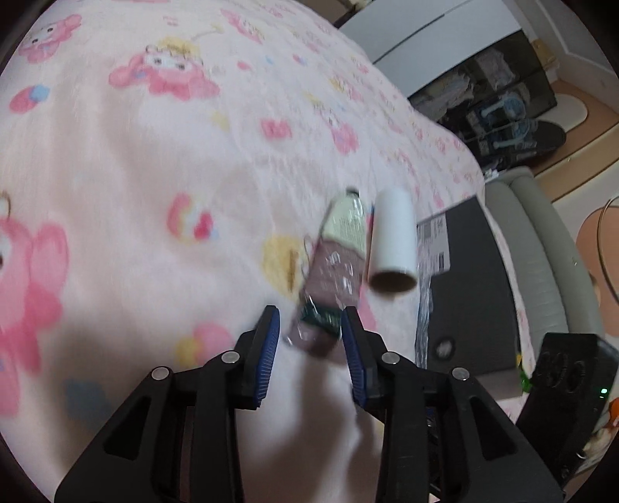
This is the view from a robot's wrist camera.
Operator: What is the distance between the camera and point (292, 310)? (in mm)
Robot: around 124 millimetres
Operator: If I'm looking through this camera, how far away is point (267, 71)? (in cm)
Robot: around 20.0 centimetres
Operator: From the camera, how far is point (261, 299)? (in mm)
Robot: around 114 millimetres
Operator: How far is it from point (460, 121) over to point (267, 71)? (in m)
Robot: around 2.054 metres
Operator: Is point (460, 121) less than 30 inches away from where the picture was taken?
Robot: nope
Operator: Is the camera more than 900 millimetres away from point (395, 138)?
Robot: nope
